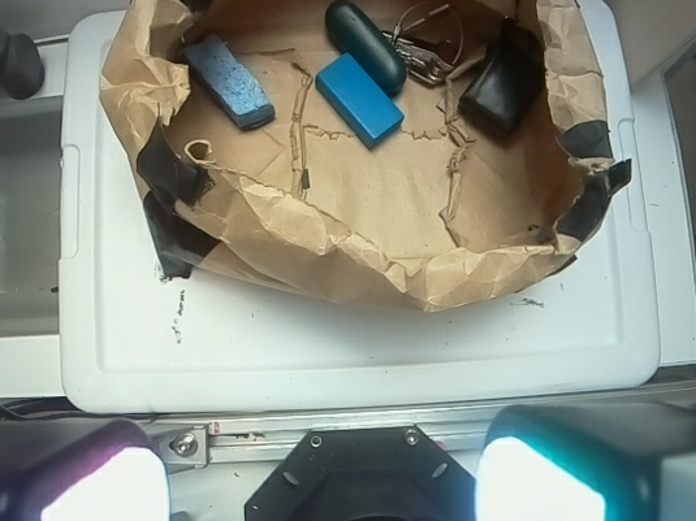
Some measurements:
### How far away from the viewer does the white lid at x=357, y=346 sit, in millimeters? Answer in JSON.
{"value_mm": 290}

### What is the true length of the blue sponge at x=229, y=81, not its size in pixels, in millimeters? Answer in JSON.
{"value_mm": 69}

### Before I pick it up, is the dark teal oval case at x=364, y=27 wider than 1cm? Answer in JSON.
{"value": true}

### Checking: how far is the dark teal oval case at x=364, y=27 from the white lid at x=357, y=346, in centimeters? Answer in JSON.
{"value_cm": 21.3}

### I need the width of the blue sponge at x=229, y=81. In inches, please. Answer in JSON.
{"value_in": 1.1}

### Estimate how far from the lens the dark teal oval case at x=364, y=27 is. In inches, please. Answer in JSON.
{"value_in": 10.9}

